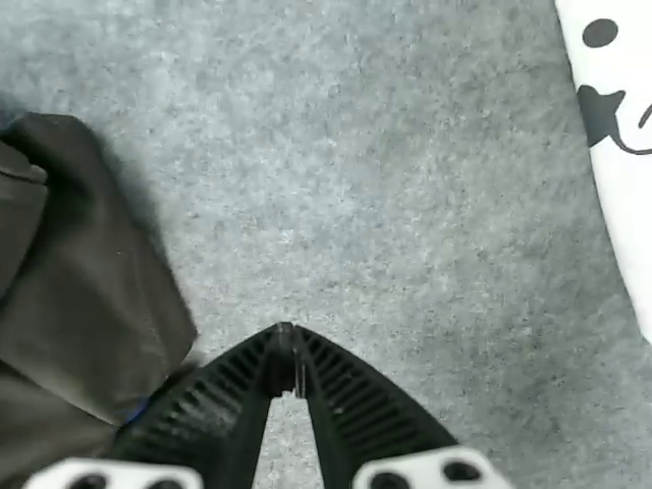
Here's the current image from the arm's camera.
What's the distance to the spot at pixel column 490, row 65 from the camera position (meters)? Format: JSON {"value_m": 0.17}
Find the depth of the spot at pixel column 601, row 31. Answer in meters. Format: JSON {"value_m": 0.17}
Please report the distance between the lens and the spot at pixel column 194, row 193. Answer in meters. Format: JSON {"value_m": 0.19}
Depth of the spot at pixel column 213, row 349 from the viewer (meters)? Format: JSON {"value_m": 0.21}
